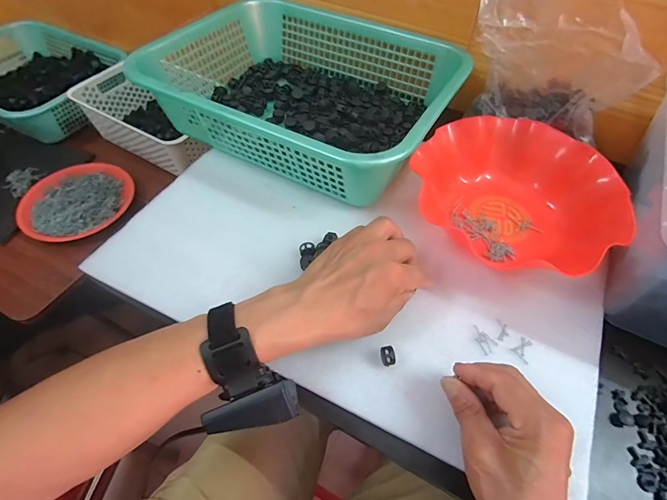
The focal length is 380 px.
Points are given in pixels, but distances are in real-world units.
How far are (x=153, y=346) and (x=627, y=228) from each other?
462mm

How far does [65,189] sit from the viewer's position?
75.1 centimetres

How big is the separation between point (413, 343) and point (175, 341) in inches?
8.35

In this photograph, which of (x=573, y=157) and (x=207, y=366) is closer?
(x=207, y=366)

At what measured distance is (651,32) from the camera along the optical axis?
42.3 centimetres

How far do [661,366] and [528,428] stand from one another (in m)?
0.22

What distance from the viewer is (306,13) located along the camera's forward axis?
0.60m

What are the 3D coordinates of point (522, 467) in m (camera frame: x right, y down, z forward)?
(0.125, 0.143, 0.244)

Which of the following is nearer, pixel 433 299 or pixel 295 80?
pixel 433 299

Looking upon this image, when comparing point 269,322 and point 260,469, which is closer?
point 269,322

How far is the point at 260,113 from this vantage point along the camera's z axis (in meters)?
0.57

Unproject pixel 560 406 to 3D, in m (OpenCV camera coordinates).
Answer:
(0.204, 0.140, 0.328)

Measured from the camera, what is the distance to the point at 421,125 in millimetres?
400

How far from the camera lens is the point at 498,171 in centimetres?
47.2

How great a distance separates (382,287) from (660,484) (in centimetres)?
28.1

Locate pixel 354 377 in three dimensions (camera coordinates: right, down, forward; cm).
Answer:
(2.0, 11.6, 34.5)

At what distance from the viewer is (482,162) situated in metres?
0.47

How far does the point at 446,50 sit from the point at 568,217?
28.5cm

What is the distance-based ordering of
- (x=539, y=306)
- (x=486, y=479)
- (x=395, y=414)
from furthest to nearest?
(x=539, y=306) > (x=395, y=414) > (x=486, y=479)

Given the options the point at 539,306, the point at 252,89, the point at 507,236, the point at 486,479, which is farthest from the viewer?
the point at 252,89

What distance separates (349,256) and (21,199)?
2.392 feet

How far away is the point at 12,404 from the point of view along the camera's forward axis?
10.14 inches

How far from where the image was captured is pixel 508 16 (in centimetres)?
45.2
